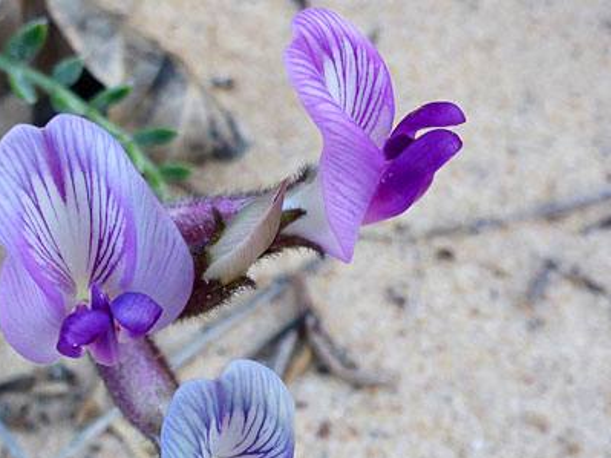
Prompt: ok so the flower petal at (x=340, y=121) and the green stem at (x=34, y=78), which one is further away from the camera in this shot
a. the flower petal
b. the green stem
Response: b

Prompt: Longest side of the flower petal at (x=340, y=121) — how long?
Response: 0.7 inches

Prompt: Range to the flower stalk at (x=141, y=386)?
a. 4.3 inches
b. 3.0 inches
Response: a

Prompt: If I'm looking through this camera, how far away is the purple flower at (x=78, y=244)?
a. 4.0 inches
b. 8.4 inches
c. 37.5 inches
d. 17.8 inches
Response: a

